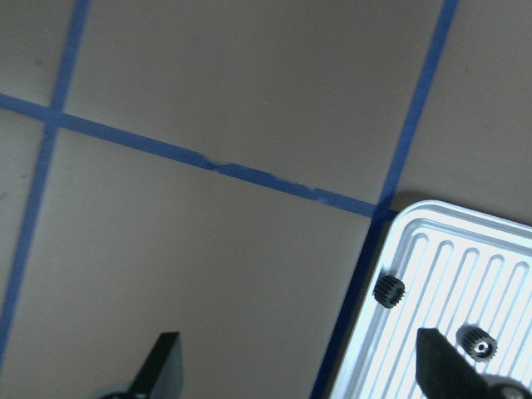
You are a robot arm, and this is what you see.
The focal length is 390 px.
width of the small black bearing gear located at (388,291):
21 millimetres
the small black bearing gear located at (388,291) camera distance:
269 millimetres
